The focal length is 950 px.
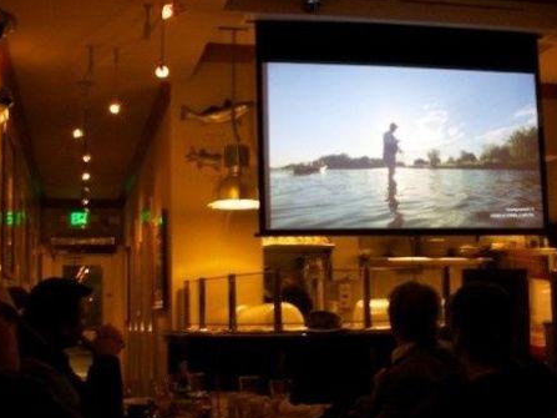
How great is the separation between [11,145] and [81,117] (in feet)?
3.26

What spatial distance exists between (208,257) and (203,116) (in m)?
1.08

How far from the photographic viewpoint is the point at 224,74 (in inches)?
289

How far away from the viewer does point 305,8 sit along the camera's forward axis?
612 cm

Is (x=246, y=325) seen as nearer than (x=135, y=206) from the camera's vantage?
Yes

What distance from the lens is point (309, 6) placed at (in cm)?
611

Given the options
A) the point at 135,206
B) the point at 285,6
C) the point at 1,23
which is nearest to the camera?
the point at 1,23

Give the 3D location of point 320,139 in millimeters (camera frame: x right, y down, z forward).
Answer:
(290, -477, 6469)

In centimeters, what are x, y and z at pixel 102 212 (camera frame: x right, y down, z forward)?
(-310, 7, 1672)

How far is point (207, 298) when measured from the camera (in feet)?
23.1

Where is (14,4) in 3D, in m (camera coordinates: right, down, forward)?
(-1.58, -1.22, 5.65)

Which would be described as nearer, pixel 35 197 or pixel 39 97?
pixel 39 97

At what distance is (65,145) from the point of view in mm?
11034

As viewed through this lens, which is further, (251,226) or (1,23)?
(251,226)

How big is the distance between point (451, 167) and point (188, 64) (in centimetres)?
203

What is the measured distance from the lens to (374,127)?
653cm

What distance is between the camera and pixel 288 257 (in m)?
8.45

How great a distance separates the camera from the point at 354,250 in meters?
8.66

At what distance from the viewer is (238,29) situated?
256 inches

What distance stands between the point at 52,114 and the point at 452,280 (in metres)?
4.08

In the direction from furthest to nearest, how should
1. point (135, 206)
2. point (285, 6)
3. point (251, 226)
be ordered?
point (135, 206) → point (251, 226) → point (285, 6)

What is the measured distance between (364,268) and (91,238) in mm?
10898

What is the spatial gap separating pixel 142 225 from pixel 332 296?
175 inches
